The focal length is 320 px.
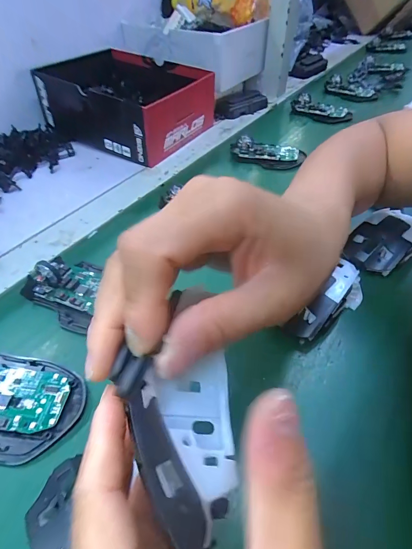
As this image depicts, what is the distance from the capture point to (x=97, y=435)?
4.66 inches

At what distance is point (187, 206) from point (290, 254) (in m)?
0.047

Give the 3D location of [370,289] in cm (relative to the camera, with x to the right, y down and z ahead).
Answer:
(16.4, 1.5, 32.1)

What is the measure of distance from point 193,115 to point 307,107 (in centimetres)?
24.1

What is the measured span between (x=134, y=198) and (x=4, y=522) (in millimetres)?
357

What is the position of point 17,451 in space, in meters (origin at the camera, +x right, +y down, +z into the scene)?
(-0.132, 0.124, 0.225)

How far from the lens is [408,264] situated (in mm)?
344

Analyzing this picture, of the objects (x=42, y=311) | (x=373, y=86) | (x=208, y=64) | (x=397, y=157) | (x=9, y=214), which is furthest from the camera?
(x=373, y=86)

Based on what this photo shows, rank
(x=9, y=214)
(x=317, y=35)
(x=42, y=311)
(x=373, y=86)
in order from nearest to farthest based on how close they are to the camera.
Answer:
1. (x=42, y=311)
2. (x=9, y=214)
3. (x=373, y=86)
4. (x=317, y=35)

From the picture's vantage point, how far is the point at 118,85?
0.615m

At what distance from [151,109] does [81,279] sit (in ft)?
0.880

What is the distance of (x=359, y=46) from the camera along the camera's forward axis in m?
0.926

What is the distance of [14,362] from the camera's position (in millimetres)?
271

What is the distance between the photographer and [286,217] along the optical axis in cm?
13.0

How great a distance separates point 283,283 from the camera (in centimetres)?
13.0

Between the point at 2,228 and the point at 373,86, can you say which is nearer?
the point at 2,228

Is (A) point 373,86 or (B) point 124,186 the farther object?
(A) point 373,86

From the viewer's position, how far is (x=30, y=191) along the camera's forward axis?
1.539 feet

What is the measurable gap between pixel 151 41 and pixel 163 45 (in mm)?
48

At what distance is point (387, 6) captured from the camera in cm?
125.6

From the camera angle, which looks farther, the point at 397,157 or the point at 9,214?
the point at 9,214

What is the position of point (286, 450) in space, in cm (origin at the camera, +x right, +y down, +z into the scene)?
(2.5, 5.5, 10.0)

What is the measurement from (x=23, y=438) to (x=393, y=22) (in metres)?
1.302
